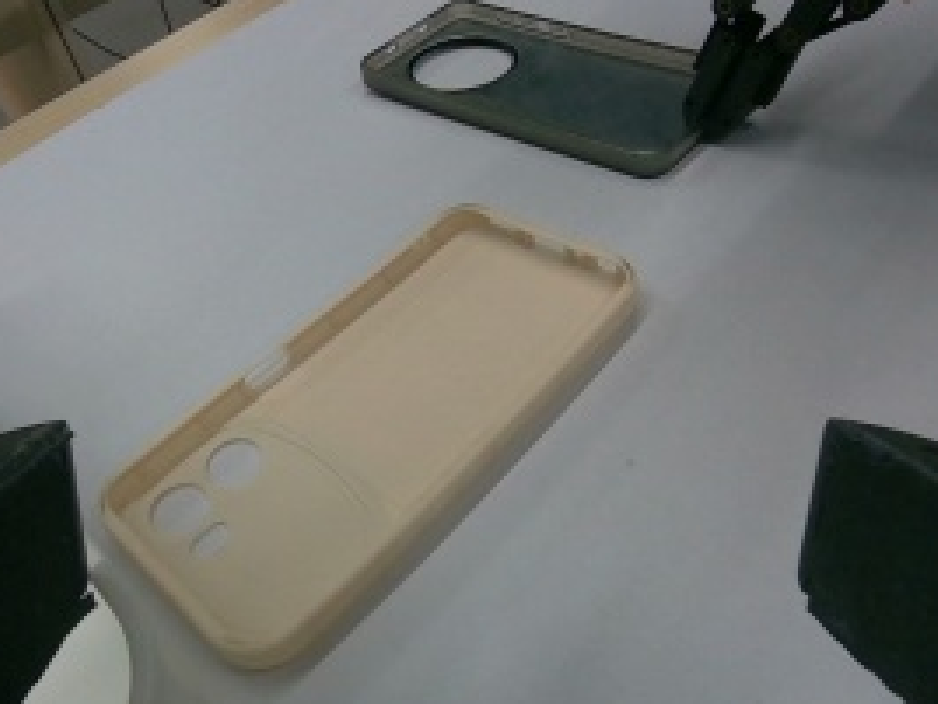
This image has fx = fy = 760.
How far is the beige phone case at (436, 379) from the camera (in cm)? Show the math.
True size ≈ 17.1 cm
Endpoints: (170, 597), (590, 254)
Apparent size = √((590 - 170)² + (597 - 254)²) = 542 px
Depth = focal length · true size / apparent size = 760 · 17.1 / 542 = 24.0 cm
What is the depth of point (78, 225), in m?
0.343
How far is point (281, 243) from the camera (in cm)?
30.5
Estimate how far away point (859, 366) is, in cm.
21.5
